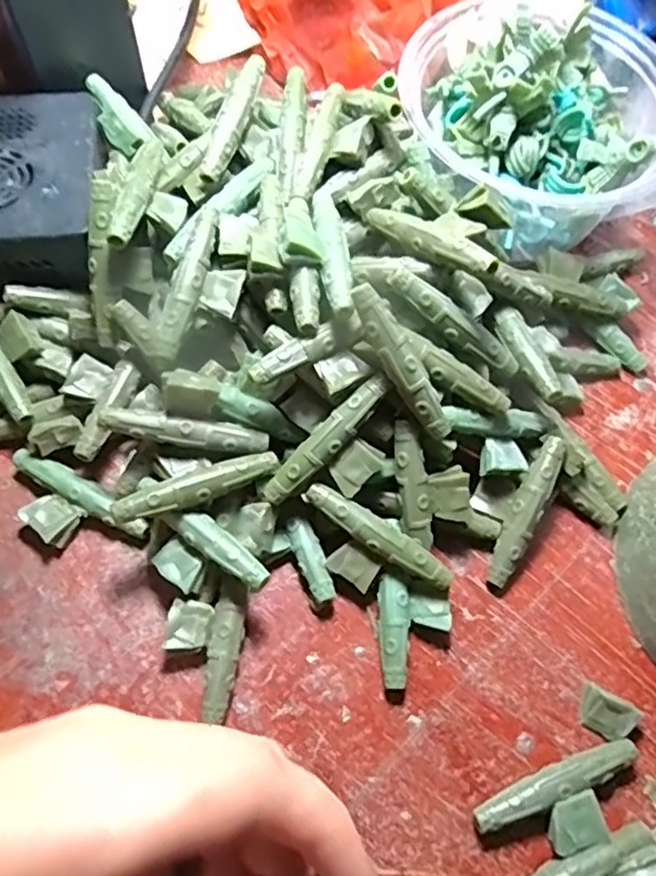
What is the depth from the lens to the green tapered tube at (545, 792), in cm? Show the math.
Edge pixels: (474, 822), (634, 745)
True size across the view ~ 5.6 cm
Size in the image = sqrt((634 - 474)**2 + (822 - 745)**2) = 178 px
Focal length ~ 640 px
Distance from the camera = focal length * true size / size in the image = 640 * 5.6 / 178 = 20.1 cm
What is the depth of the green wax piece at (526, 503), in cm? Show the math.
Edge pixels: (559, 436), (492, 585)
True size across the view ~ 5.8 cm
Size in the image = sqrt((559 - 492)**2 + (585 - 436)**2) = 163 px
Distance from the camera = focal length * true size / size in the image = 640 * 5.8 / 163 = 22.8 cm
